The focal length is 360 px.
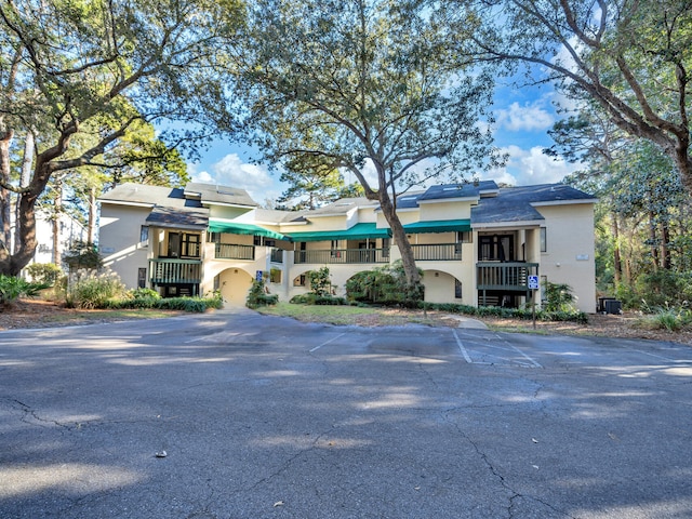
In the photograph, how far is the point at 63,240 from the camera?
3619 cm

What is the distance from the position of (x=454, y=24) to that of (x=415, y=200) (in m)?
11.8

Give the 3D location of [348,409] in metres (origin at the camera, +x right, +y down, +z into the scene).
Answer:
(0.03, 1.81, 4.30)

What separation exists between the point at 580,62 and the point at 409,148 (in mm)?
6750

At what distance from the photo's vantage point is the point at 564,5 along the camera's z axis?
11.2m

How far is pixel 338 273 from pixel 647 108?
16833 mm

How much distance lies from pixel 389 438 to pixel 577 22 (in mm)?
14469

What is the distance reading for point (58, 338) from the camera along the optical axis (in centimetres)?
871

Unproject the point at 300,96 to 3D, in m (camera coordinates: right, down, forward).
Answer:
(-1.69, -6.00, 13.12)

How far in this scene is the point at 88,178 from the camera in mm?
24406

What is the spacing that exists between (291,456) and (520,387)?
3.95m

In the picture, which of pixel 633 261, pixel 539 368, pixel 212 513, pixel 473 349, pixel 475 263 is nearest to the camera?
pixel 212 513

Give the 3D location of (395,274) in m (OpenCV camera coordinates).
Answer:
(2.66, 0.79, 19.22)

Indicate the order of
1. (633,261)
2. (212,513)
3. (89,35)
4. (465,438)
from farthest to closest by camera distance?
(633,261), (89,35), (465,438), (212,513)

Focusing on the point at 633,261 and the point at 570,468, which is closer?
the point at 570,468

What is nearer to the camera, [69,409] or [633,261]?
[69,409]

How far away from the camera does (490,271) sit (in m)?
18.4

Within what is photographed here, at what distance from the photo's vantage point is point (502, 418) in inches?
162

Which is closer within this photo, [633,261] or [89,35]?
[89,35]

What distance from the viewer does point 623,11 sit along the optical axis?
1034cm

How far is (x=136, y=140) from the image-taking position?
20.2 meters

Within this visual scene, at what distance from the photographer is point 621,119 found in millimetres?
12453

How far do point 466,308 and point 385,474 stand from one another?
14942mm
